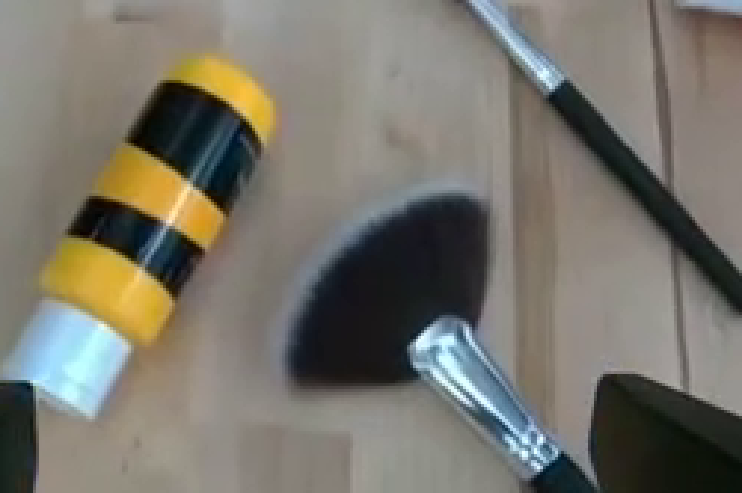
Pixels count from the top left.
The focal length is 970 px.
Input: Is the bottle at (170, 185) over 2 cm across? True or false?
Output: true
Input: To be centred horizontally in the shot, must the bottle move to the right or to the left?
Output: right
